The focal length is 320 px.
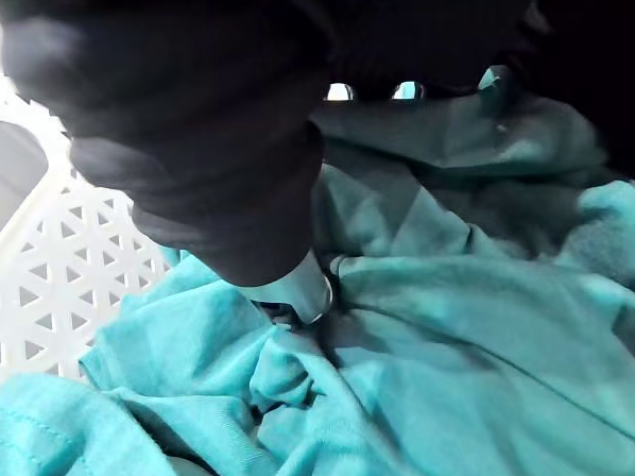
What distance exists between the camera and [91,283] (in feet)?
0.478

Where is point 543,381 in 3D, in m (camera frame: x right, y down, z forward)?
(0.059, 0.038, 0.083)

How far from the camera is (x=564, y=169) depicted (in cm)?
11.3

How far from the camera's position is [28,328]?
12.5cm

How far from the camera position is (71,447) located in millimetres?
80

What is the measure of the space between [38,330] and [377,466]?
0.138 metres

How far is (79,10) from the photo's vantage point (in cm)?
4.7

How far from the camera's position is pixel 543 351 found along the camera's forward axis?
0.278 feet

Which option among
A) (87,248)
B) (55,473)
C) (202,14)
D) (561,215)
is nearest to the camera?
(202,14)

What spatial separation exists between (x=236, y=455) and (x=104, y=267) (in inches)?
4.43

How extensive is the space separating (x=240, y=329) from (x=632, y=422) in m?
0.108

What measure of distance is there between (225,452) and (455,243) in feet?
0.298

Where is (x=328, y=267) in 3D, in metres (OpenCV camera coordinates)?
(0.004, 0.010, 0.103)

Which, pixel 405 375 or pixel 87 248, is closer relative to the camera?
pixel 405 375

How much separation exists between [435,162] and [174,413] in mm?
116

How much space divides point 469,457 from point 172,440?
3.25 inches

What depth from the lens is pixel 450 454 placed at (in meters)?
0.078

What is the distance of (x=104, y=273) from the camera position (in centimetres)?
15.1

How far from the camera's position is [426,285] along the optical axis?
0.096 m

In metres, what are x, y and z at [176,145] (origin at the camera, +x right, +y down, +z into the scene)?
(-0.026, -0.017, 0.060)

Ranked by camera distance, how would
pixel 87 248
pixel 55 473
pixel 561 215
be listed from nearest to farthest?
pixel 55 473 < pixel 561 215 < pixel 87 248

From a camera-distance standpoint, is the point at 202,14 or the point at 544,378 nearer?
the point at 202,14

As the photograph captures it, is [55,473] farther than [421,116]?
No
